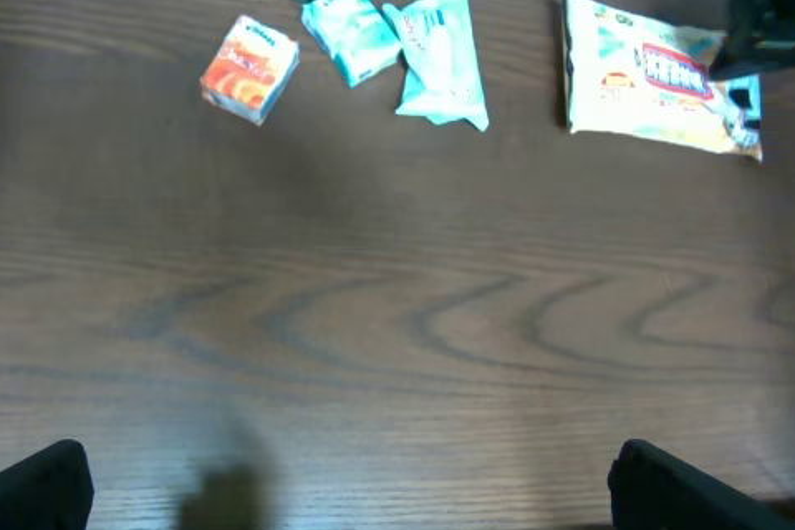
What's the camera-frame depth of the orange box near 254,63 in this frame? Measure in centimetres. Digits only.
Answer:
41.8
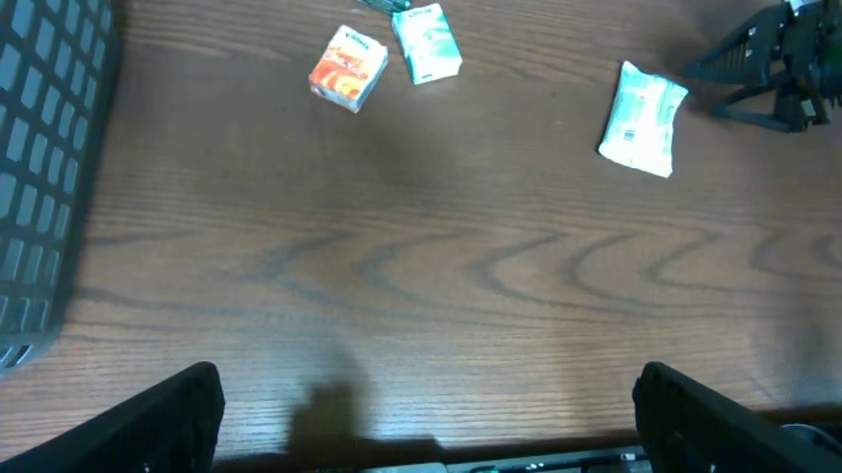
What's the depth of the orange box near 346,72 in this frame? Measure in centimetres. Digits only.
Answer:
41.4
